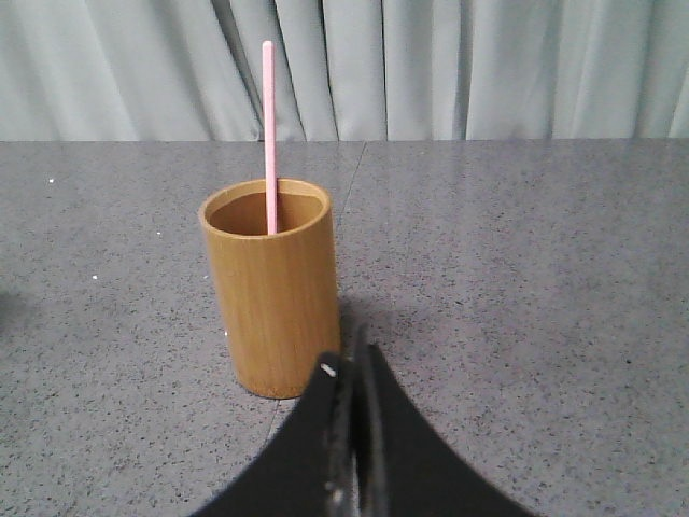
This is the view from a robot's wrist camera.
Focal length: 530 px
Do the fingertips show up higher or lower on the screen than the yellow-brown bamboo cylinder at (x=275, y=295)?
In the 2D image, the fingertips appear lower than the yellow-brown bamboo cylinder at (x=275, y=295).
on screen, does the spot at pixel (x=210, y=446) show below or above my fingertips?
The spot at pixel (x=210, y=446) appears below the fingertips in the camera image.
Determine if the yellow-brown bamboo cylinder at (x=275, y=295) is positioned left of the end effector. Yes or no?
Yes.
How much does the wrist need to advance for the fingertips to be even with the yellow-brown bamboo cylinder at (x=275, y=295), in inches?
Around 7.3 inches forward.
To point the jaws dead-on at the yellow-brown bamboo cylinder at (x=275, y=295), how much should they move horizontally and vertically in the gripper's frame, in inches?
You'd move 1.7 inches left and 2.6 inches down.
